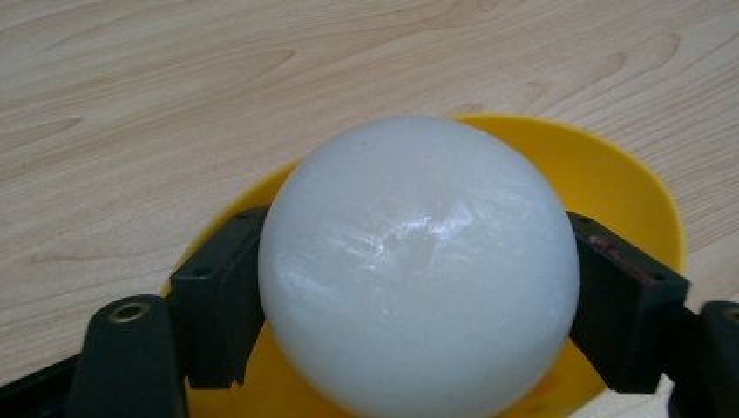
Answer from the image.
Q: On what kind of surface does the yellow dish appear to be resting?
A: The yellow dish appears to be resting on a light wood-grain surface.
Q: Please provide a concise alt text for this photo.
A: A robotic gripper's dark fingers are positioned on either side of a white ball above a yellow dish on a wood-grain surface.
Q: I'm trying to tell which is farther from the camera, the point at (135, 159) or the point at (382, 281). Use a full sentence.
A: Between the point at (135, 159) and the point at (382, 281), the more distant from the lens is the point at (135, 159).
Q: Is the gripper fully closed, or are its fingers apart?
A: The gripper is not fully closed, as its fingers are apart with an object between them.
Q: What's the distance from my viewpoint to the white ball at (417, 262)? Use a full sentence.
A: From where the picture was taken, the white ball at (417, 262) is about 0.068 m away.
